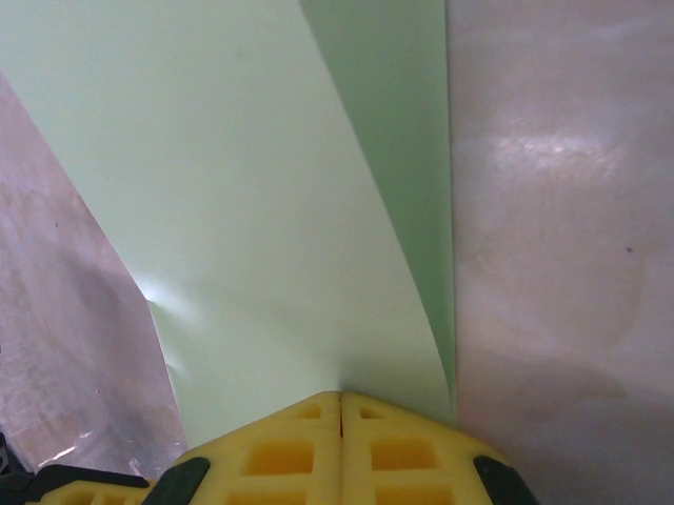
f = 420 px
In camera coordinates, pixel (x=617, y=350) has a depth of 2.2 inches.
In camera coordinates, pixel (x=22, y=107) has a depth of 6.6 inches.
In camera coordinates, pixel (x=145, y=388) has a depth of 6.4 inches.
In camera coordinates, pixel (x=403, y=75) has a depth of 2.5 inches.
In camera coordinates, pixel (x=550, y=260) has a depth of 2.3 inches.
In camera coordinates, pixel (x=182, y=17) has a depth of 3.5 inches.
